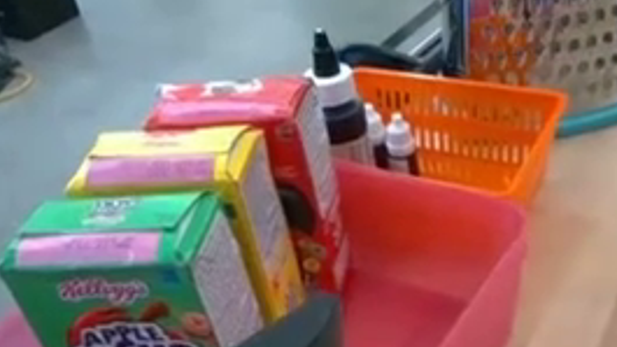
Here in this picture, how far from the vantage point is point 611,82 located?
0.500 meters

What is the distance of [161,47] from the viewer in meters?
2.936

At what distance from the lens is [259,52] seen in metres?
2.758

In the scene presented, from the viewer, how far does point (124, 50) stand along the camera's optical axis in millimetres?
2970

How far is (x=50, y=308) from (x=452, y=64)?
1.065ft

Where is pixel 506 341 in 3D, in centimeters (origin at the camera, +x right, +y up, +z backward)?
(9.8, -8.3, -36.0)

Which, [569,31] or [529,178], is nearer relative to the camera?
[529,178]

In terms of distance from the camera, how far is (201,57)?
2.822m

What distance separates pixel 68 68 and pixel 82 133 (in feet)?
1.680

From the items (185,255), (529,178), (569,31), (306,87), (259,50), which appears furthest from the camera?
(259,50)

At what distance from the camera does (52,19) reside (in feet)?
10.586

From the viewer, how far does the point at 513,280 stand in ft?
1.117

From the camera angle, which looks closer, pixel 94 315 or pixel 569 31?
pixel 94 315

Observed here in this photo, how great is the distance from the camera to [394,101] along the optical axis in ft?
1.673

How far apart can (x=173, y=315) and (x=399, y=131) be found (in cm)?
22.3

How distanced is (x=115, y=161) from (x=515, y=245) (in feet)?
0.567

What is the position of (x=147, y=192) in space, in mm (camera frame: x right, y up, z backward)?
(-62, -8, -313)

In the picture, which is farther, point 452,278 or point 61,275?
point 452,278

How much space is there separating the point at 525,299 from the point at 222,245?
177mm

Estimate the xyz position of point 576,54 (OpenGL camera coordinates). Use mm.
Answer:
(180, 81, -490)

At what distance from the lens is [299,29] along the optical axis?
2.879m

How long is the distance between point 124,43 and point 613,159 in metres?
2.746

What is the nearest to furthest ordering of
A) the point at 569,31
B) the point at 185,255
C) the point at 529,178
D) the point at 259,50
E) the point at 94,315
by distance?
the point at 185,255
the point at 94,315
the point at 529,178
the point at 569,31
the point at 259,50
